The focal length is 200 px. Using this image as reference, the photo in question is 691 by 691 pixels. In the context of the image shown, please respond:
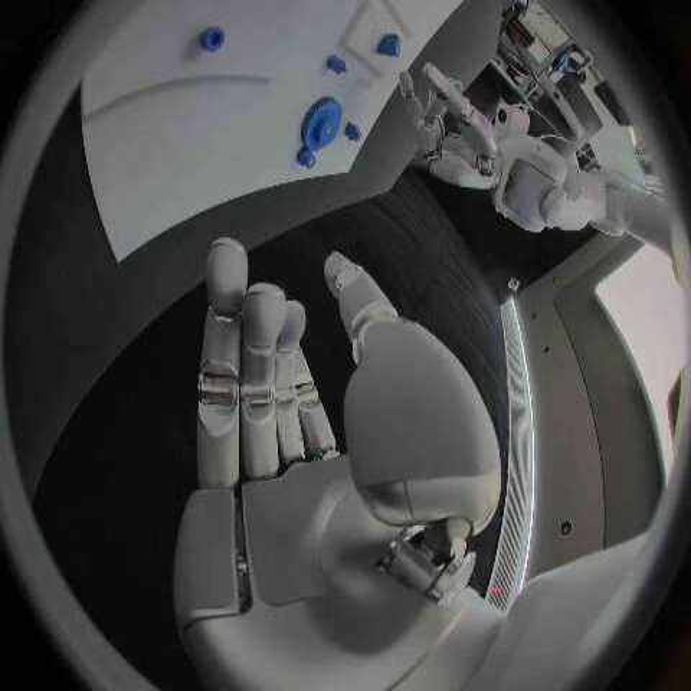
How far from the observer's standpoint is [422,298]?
1280mm

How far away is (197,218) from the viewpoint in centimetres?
16.2

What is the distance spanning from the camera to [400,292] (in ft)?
3.900

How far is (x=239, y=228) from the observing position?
0.235 meters

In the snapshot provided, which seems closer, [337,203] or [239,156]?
[239,156]

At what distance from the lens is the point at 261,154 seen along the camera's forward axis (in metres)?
0.162

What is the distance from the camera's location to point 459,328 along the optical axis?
1.405 meters

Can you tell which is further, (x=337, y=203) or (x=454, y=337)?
(x=454, y=337)

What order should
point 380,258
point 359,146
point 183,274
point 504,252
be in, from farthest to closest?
point 504,252 → point 380,258 → point 359,146 → point 183,274

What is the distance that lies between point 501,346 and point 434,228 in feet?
4.365

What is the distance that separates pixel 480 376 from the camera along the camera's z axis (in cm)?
136.3

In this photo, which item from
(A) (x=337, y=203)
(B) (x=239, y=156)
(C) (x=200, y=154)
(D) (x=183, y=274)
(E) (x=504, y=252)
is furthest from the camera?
(E) (x=504, y=252)

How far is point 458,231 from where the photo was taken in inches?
83.89

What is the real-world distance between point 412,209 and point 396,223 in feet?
1.418

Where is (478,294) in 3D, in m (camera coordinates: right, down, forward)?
(1.556, -0.454, 1.824)

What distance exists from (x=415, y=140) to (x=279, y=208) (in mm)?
485

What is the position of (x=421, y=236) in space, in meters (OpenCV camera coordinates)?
(0.729, -0.777, 1.552)

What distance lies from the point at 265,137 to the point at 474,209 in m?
2.935

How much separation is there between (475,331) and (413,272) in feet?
2.645

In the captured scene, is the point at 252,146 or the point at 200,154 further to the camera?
the point at 252,146

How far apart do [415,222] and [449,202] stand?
1151mm

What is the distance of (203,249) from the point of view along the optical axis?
0.201 m

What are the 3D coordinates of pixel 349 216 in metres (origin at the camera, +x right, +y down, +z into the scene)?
(0.063, -0.689, 1.196)
